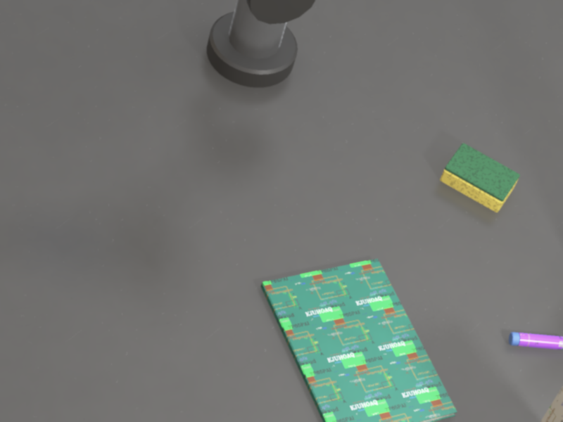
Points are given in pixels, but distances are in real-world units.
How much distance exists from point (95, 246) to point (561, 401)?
611 millimetres

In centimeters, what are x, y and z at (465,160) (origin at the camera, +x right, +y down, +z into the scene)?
(25.4, -7.1, 219.0)

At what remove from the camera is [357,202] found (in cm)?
214.0

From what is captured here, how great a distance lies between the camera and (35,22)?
2.230 metres

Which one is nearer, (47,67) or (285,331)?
(285,331)

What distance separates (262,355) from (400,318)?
0.192 m

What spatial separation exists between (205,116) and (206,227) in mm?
197

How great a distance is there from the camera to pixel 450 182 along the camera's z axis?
2.187 m

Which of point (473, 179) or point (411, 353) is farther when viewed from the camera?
point (473, 179)

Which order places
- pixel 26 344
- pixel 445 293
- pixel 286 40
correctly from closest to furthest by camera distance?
pixel 26 344 < pixel 445 293 < pixel 286 40

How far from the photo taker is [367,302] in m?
2.022

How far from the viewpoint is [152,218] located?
2050 millimetres

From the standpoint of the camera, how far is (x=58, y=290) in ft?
6.388

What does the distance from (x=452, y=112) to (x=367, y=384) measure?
51.5cm

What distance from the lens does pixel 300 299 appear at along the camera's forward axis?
2.004m

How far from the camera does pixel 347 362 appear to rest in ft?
6.418

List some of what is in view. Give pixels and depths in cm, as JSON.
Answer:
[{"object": "sponge", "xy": [479, 177], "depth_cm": 217.4}]

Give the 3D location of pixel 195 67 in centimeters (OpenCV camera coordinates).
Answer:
(-12.2, -20.2, 223.9)
